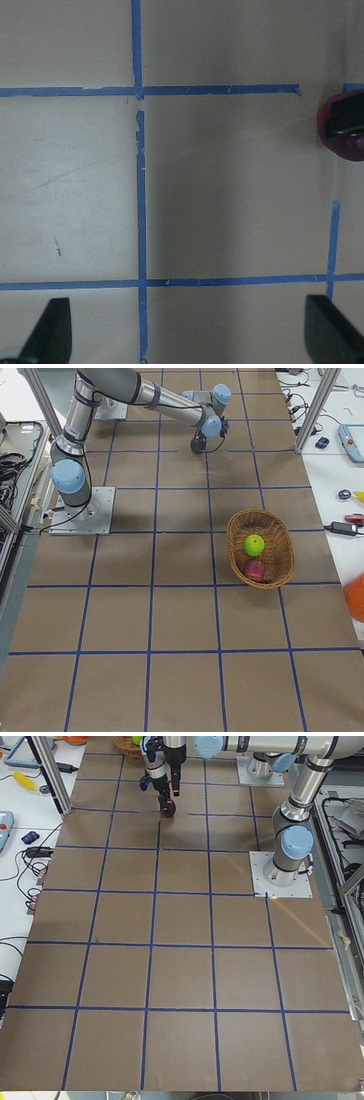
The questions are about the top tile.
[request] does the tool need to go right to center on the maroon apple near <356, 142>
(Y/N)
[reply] Y.
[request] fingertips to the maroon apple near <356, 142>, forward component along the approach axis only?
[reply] 9 in.
